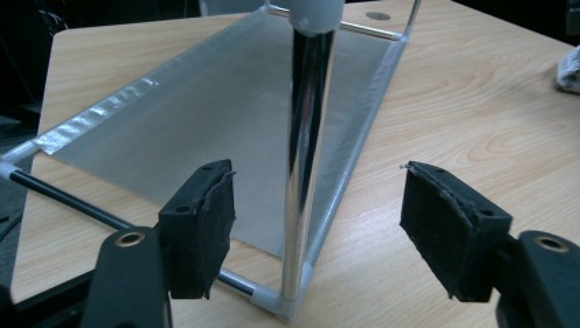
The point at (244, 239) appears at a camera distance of 8.4 inches.
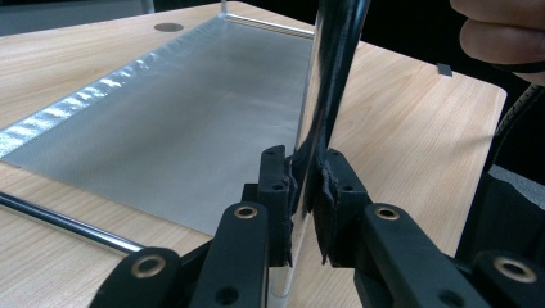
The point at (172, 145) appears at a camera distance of 10.2 inches.
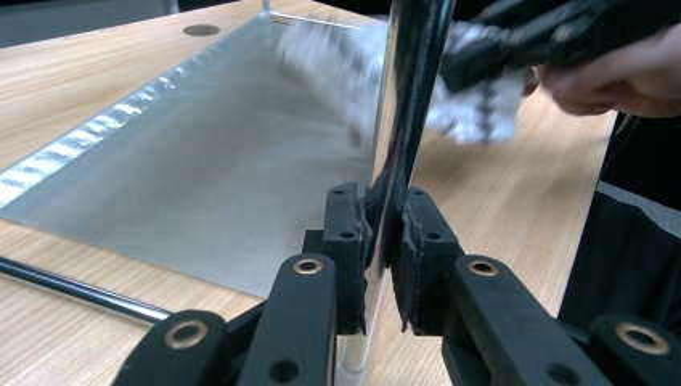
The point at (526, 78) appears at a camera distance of 8.0 inches.
